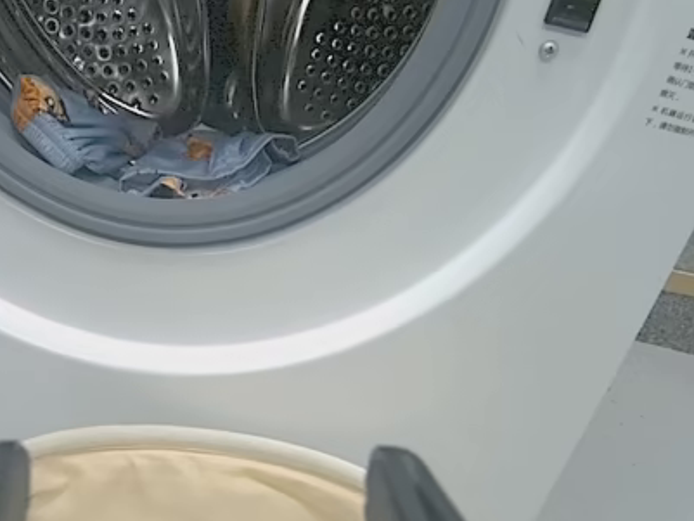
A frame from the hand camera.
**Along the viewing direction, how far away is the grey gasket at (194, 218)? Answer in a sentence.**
The grey gasket at (194, 218) has a depth from the camera of 0.493 m.

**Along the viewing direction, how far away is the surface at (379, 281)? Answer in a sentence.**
The surface at (379, 281) has a depth from the camera of 0.505 m.

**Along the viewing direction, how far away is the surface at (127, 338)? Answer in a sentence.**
The surface at (127, 338) has a depth from the camera of 0.527 m.

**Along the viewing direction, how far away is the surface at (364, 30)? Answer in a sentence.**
The surface at (364, 30) has a depth from the camera of 0.800 m.

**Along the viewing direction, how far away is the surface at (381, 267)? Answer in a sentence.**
The surface at (381, 267) has a depth from the camera of 0.502 m.

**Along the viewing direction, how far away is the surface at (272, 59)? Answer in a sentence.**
The surface at (272, 59) has a depth from the camera of 0.810 m.

